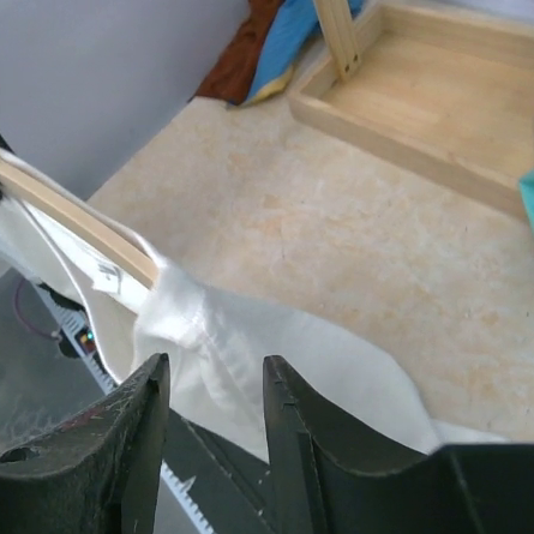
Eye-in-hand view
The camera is 565 millimetres above the work surface.
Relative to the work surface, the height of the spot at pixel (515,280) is 0 millimetres.
